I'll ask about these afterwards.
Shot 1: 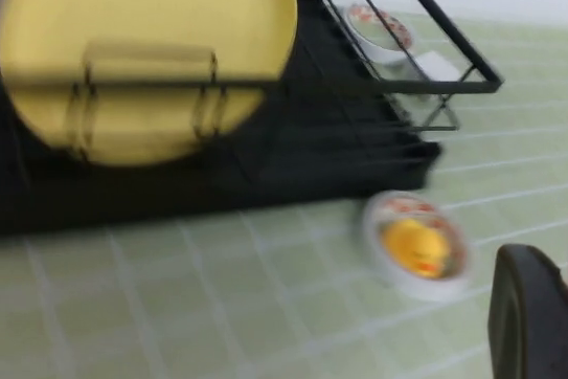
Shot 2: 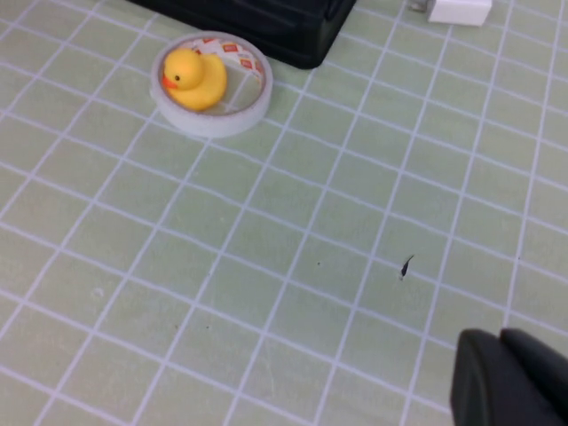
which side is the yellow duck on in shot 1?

Right

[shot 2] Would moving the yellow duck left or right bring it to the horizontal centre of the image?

Right

